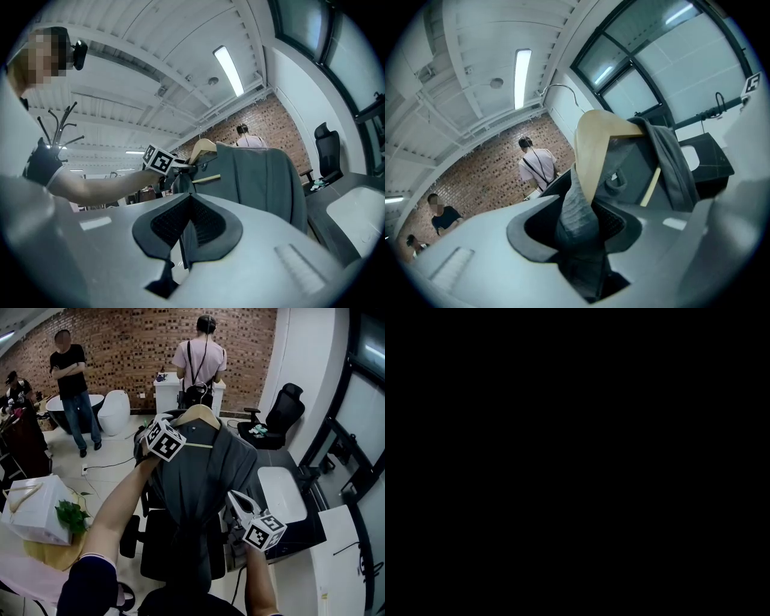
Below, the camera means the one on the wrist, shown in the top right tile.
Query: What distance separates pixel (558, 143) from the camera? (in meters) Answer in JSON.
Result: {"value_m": 2.506}
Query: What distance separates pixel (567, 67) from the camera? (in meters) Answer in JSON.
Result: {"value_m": 1.477}
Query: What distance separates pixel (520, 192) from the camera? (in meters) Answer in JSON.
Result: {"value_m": 1.773}
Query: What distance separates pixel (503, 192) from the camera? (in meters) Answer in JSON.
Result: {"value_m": 1.594}
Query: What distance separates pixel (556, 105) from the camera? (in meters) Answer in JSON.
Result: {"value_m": 2.137}
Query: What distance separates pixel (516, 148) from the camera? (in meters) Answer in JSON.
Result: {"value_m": 1.938}
